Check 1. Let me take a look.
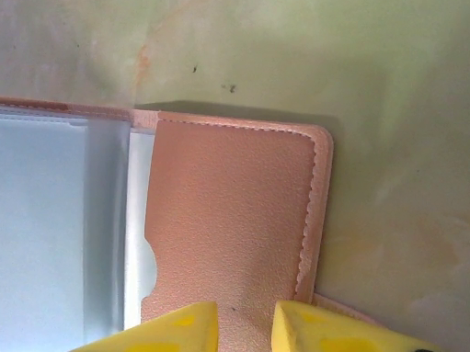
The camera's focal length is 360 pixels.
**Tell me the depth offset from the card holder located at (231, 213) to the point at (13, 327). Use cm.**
The camera's distance to the point at (13, 327) is greater than its distance to the card holder located at (231, 213) by 2.6cm.

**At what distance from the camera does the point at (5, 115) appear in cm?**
The point at (5, 115) lies at roughly 11.6cm from the camera.

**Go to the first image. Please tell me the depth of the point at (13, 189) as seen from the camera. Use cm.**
In camera coordinates, the point at (13, 189) has a depth of 11.9cm.

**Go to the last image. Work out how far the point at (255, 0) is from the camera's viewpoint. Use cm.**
The point at (255, 0) has a depth from the camera of 9.7cm.

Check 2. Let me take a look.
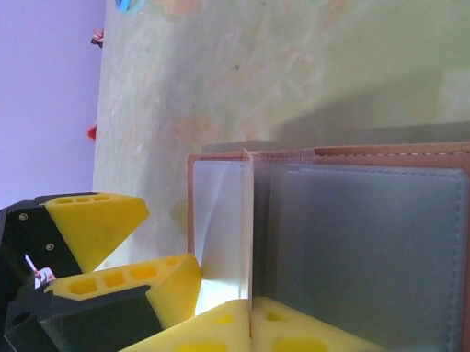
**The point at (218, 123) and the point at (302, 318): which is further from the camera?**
Looking at the point at (218, 123) and the point at (302, 318), the one further back is the point at (218, 123).

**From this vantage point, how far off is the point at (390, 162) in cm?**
From where the picture was taken, the point at (390, 162) is about 8.6cm away.

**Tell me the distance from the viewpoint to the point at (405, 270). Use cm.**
The camera sees the point at (405, 270) at a depth of 8.0cm.

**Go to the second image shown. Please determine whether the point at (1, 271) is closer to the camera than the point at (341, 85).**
No

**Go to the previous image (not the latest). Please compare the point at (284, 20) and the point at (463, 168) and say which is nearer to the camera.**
Of the point at (284, 20) and the point at (463, 168), the one in front from the camera's view is the point at (463, 168).

